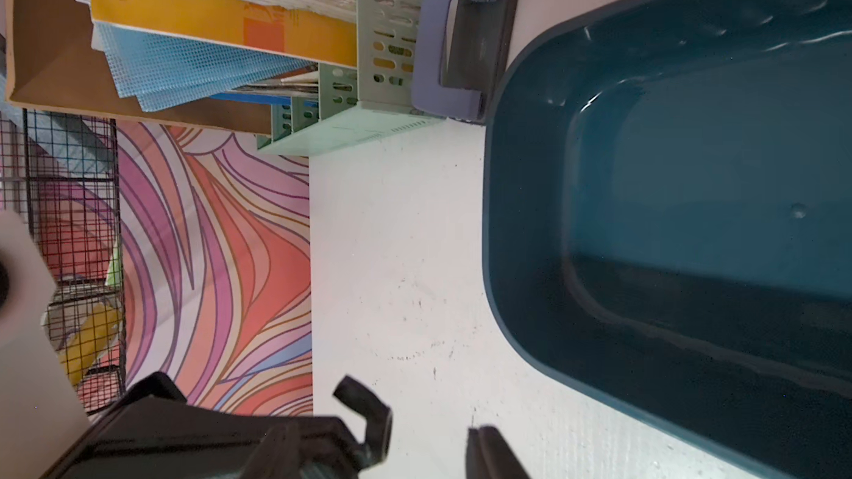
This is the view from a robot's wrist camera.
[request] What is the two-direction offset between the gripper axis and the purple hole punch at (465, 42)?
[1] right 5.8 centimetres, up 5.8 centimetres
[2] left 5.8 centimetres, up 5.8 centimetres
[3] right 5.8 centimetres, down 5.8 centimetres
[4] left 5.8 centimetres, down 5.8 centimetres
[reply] 1
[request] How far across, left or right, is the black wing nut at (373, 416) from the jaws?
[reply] Left 0.6 centimetres
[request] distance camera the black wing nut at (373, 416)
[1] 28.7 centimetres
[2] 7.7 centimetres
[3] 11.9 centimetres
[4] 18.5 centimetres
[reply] 3
